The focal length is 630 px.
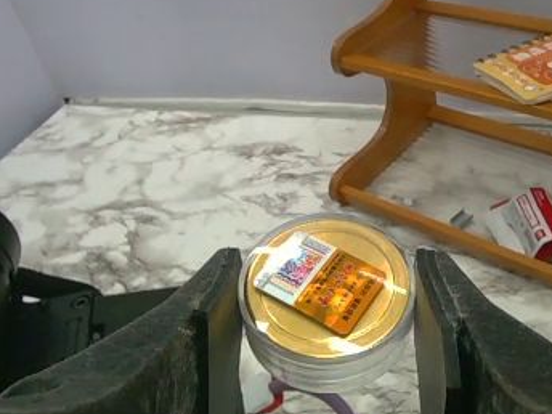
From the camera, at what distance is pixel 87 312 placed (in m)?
0.264

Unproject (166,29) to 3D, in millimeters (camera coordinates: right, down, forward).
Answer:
(-148, -243, 881)

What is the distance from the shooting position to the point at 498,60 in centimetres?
51.0

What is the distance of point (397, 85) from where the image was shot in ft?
2.209

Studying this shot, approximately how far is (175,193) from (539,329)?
443mm

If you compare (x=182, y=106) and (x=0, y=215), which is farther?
(x=182, y=106)

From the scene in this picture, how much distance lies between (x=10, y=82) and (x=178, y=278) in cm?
50.7

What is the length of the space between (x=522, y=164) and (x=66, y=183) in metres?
0.558

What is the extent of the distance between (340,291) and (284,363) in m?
0.019

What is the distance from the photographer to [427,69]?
55.8 cm

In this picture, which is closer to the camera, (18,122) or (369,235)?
(369,235)

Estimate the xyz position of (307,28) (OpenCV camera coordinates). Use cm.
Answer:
(4.0, -22.4, 78.7)

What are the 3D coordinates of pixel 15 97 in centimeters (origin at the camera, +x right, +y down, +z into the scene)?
(-38.4, -16.5, 98.9)

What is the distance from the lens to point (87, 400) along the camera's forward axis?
2.72 inches

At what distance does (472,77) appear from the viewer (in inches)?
20.81

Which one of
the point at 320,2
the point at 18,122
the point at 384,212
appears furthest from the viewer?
the point at 18,122

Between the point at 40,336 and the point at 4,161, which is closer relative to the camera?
the point at 40,336

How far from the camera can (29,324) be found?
0.263 meters

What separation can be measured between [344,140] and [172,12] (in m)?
0.298

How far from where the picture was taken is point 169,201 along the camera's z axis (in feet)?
2.476

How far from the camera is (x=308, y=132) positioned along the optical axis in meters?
0.797

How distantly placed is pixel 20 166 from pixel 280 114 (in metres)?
0.357

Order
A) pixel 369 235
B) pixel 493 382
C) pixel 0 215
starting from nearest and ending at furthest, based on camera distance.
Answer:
pixel 493 382 < pixel 369 235 < pixel 0 215
